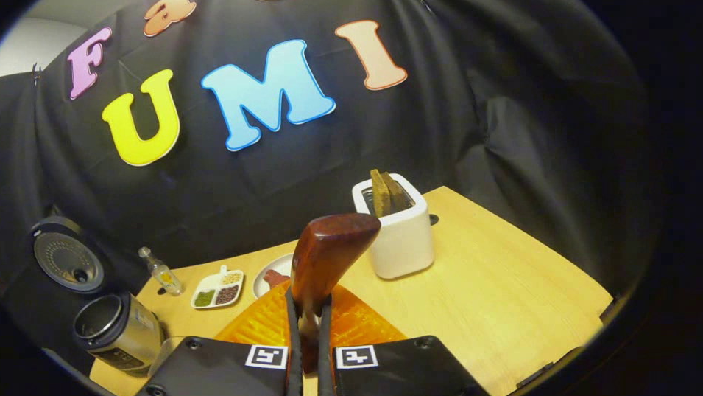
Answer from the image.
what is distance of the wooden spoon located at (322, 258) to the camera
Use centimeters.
8.7
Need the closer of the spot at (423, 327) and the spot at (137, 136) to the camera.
spot at (423, 327)
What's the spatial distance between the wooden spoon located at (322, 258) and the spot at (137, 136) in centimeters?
80.4
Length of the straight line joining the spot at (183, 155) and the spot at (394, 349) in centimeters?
75.3
